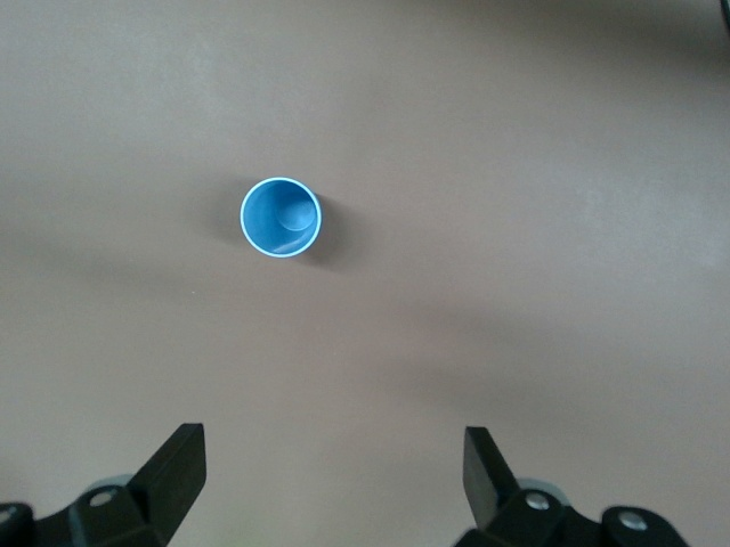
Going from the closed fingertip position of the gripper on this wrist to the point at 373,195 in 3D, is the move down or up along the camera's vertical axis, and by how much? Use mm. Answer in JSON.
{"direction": "up", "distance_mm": 156}

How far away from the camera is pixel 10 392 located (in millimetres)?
574

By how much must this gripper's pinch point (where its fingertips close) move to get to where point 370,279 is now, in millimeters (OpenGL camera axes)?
(14, 54, -389)

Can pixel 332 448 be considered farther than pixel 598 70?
Yes

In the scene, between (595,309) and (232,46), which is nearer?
(232,46)

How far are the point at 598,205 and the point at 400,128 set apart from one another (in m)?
0.260

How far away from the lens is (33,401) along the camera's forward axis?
577 millimetres

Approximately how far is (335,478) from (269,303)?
10.32 inches

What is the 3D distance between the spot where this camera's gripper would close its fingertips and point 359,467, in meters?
0.487

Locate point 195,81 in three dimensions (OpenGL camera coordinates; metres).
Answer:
(-0.198, 0.223, -0.502)

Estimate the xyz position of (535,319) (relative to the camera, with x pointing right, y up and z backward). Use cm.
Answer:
(21.6, -5.7, -56.6)

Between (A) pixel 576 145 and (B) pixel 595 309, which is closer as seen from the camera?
(A) pixel 576 145

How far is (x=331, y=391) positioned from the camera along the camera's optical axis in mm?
581

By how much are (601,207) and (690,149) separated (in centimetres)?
12.4

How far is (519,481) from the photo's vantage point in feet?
1.982

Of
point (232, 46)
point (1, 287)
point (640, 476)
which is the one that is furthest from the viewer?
point (640, 476)

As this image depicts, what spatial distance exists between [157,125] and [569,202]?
1.639 ft

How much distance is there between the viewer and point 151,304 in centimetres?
55.4

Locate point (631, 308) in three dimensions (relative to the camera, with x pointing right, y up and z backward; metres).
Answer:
(0.340, -0.043, -0.566)

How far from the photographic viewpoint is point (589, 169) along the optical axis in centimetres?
53.0

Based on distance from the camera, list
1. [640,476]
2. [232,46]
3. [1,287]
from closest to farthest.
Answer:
1. [232,46]
2. [1,287]
3. [640,476]

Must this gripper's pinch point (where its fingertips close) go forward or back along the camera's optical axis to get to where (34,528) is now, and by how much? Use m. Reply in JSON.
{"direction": "back", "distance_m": 0.062}

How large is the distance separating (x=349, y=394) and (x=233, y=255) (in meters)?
0.234

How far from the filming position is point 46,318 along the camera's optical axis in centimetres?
55.5

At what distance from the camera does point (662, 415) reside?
59.7 centimetres

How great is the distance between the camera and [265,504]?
0.614 meters

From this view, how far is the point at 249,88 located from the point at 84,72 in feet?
0.614
